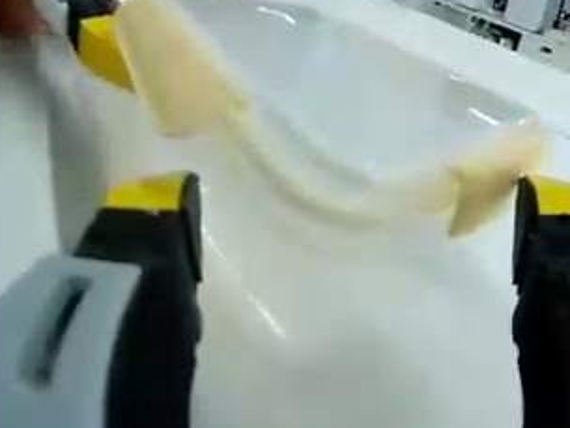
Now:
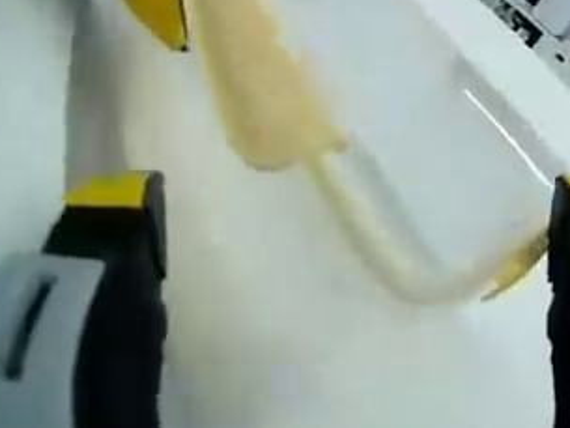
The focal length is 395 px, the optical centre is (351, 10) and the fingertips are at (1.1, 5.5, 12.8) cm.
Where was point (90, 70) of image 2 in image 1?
[66, 145]
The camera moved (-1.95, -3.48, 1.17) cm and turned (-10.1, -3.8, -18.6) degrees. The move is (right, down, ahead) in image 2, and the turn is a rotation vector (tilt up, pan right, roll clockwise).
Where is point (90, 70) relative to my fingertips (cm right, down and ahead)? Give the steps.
Same point in image 1: (66, 145)
Lens distortion: significant, but it mostly cancels in the depth
Corrected for the turn = (66, 145) rotated by (10.1, 3.8, 18.6) degrees = (94, -18)
Shift in y = -18 - 70 = -88 px
Pixels from centre = -18 - 10 = -28 px
Depth = (focal length * move down - pixels from centre * move ahead) / shift = (395 * (-3.48) - (-28) * 1.17) / (-88) = (-1374.6 - (-32.76)) / (-88) = -1341.84 / (-88) = 15.2 cm
Right of the camera ~ -12.1 cm
Down from the camera ~ 2.8 cm
From the fingertips = (right, down, depth) - fingertips = (-12.1, 2.8, 15.2) - (1.1, 5.5, 12.8) = (-13.2, -2.7, 2.4) cm
Between the fingers? no
